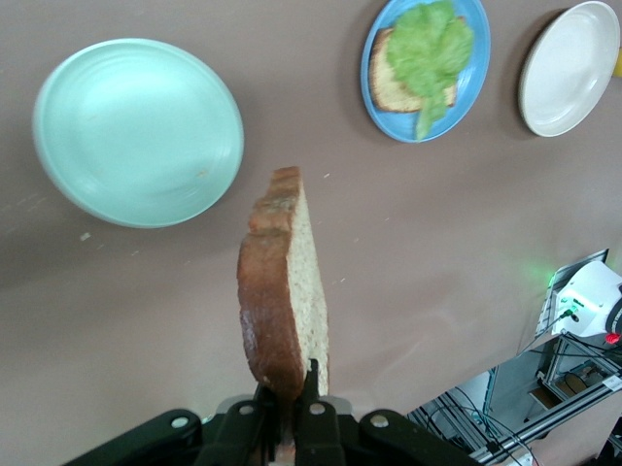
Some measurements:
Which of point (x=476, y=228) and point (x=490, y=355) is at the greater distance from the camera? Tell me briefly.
Looks like point (x=490, y=355).
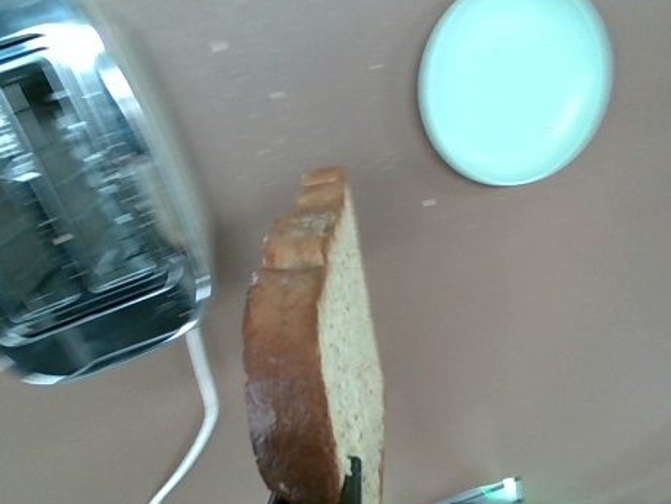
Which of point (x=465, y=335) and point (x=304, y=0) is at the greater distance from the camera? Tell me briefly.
Looks like point (x=465, y=335).
